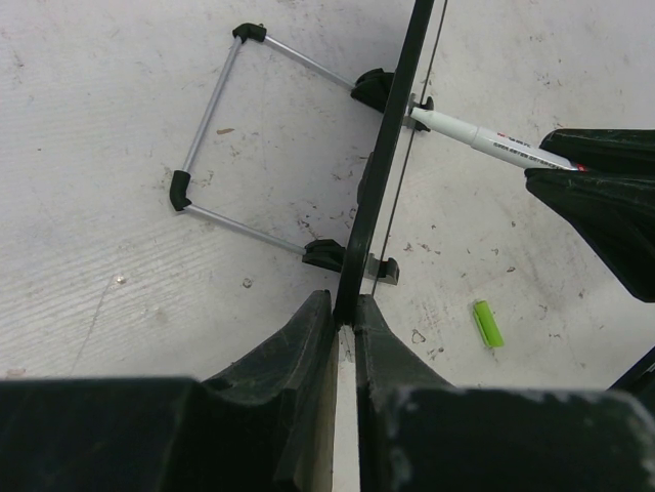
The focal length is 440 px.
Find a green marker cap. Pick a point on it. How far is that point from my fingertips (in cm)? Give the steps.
Where the fingertips would meet: pixel (344, 302), depth ≈ 14.9 cm
Green marker cap: pixel (485, 323), depth ≈ 38.3 cm
Forward = object depth − fingertip depth = 38.3 − 14.9 = 23.4 cm
Right of the fingertips ≈ 11.4 cm
Down from the fingertips ≈ 4.5 cm
Total distance = √(forward² + right² + down²) = √(23.4² + 11.4² + 4.5²) = 26.4 cm
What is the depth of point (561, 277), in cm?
44.2
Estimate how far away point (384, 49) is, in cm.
39.1
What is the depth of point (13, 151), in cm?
25.6
